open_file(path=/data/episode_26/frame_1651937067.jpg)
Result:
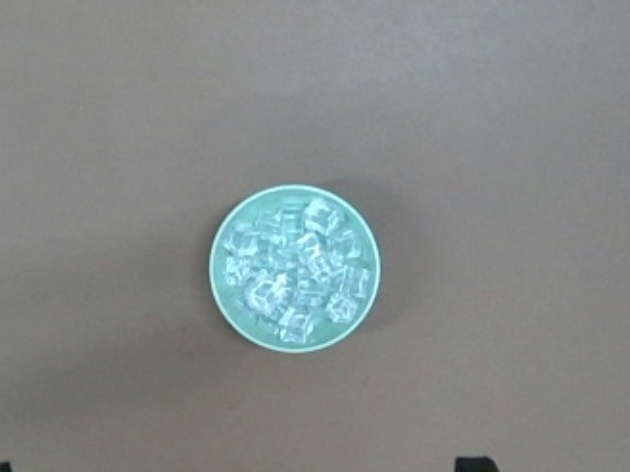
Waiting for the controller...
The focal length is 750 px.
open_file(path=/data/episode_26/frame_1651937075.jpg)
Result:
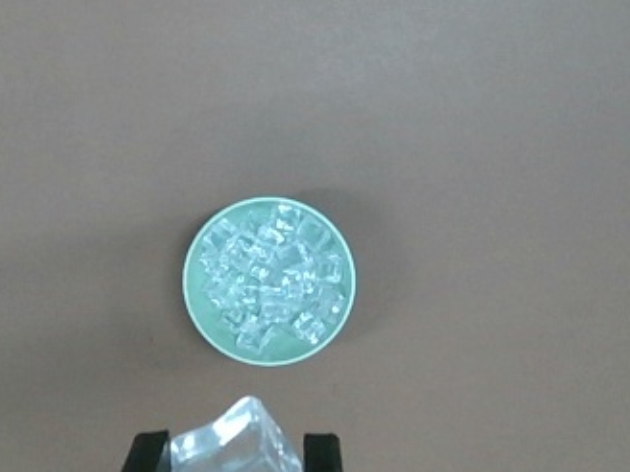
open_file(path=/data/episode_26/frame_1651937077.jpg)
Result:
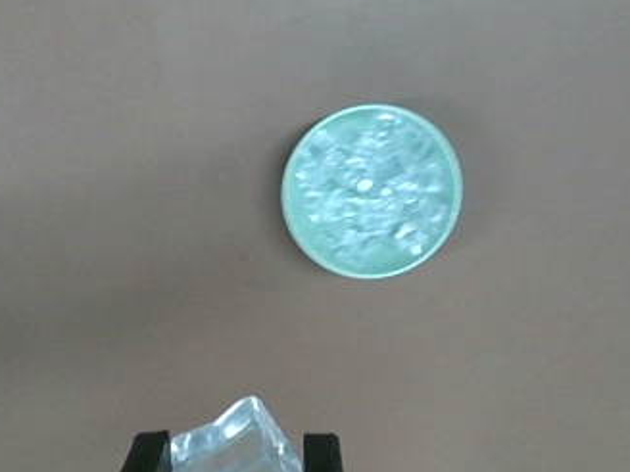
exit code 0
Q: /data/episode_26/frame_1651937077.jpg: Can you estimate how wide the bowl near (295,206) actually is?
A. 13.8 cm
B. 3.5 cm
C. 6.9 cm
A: A
